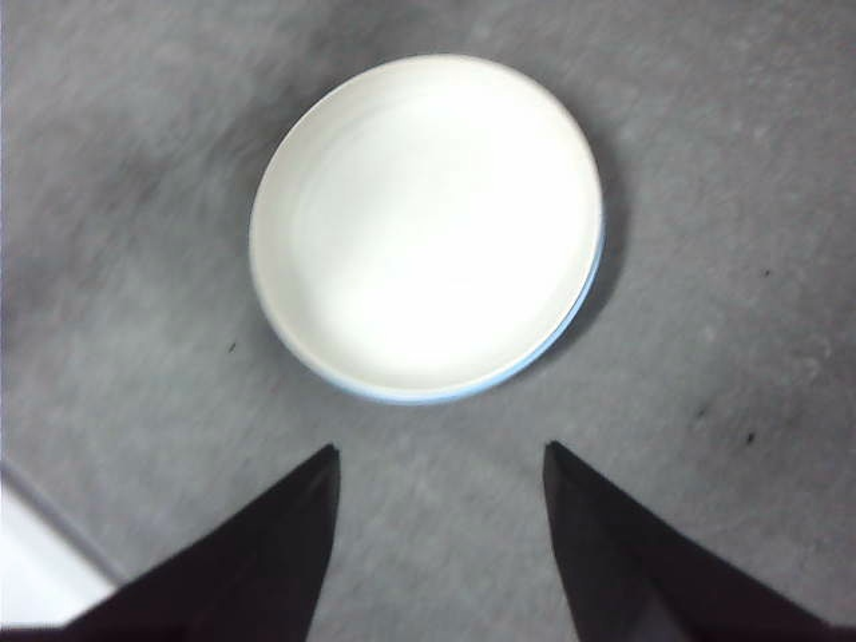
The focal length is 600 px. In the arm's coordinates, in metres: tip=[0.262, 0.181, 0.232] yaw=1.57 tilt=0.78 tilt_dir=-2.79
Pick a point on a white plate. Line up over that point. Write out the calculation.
White plate: at (425, 228)
Where the gripper would land: (567, 512)
Gap right in the image ≈ -0.072 m
Gap up in the image ≈ 0.165 m
Image right, in the arm's axes = (cos(yaw), sin(yaw)) = (cos(1.57), sin(1.57)) = (0.001, 1.000)
Image up, in the arm's axes = (-sin(yaw), cos(yaw)) = (-1.000, 0.001)
Move = gap right · image right + gap up · image up = -0.072 · (0.001, 1.000) + 0.165 · (-1.000, 0.001) = (-0.165, -0.072) m
Goal = tip + move = (0.262, 0.181) + (-0.165, -0.072) = (0.097, 0.109) m
Distance to move = √((-0.165)² + (-0.072)²) = 0.180 m
Lined up before the move (within 0.02 m)? 0.180 ≥ 0.02, so no
